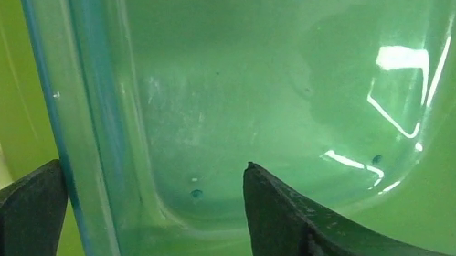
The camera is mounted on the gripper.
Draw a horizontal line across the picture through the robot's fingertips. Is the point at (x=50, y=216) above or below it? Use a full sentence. The point at (x=50, y=216) appears below the robot's fingertips in the picture.
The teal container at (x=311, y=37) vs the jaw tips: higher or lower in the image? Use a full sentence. In the image, the teal container at (x=311, y=37) appears higher than the jaw tips.
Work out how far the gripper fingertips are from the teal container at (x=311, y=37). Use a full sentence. The gap between the jaw tips and the teal container is about 13.6cm.
